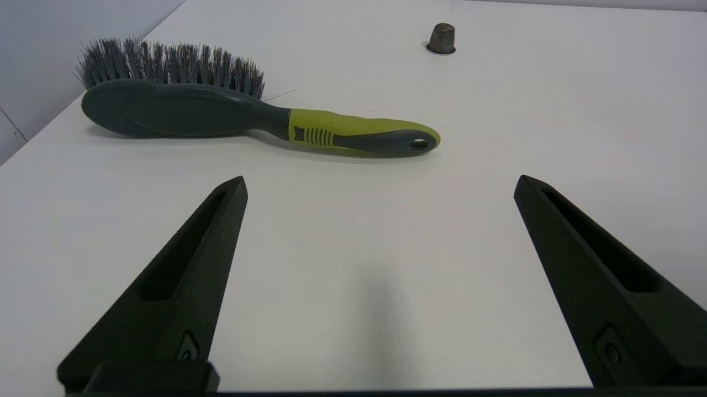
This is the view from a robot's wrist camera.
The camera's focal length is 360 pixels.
(1) Suppose the picture is drawn on a screen starting at its top row. Which shows up first, the green handle or the brown cap located at x=440, y=46?
Solution: the brown cap
(2) In OpenGL-style texture coordinates with v = 0 at the bottom of the image, which has the greater v, the green handle or the brown cap located at x=440, y=46?
Solution: the brown cap
(3) With only the camera's flash lighting them and equally reflective surfaces, which should I tell someone will look brighter, the green handle or the brown cap located at x=440, y=46?
Solution: the green handle
(4) If a background remover erased everything farther away than the nearer of the green handle and the brown cap located at x=440, y=46, would the green handle be erased?
Solution: no
